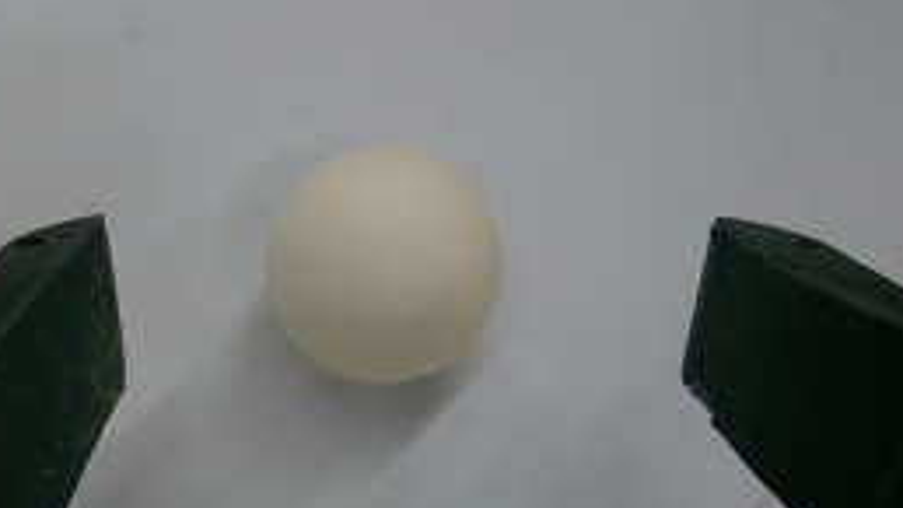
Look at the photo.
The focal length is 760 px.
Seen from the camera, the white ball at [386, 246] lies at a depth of twelve centimetres.
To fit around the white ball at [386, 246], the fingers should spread four centimetres.
